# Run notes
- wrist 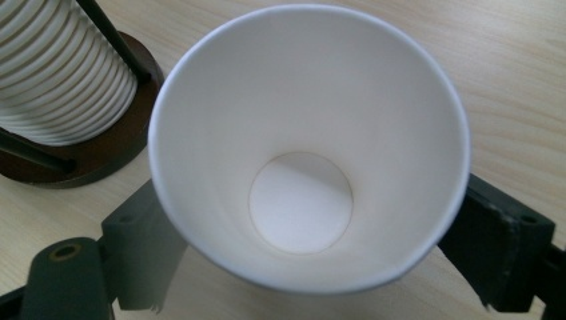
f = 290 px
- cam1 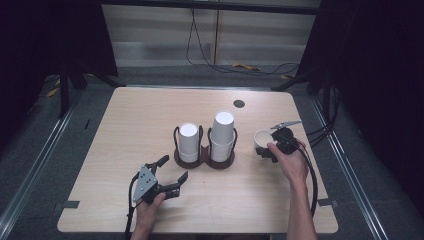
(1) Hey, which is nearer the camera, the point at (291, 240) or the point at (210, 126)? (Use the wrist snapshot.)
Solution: The point at (210, 126).
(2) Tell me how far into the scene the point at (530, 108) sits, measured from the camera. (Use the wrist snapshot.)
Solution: ~0.170 metres.
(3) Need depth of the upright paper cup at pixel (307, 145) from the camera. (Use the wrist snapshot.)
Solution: ~0.149 metres.
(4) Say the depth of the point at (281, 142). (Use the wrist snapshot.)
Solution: ~0.141 metres.
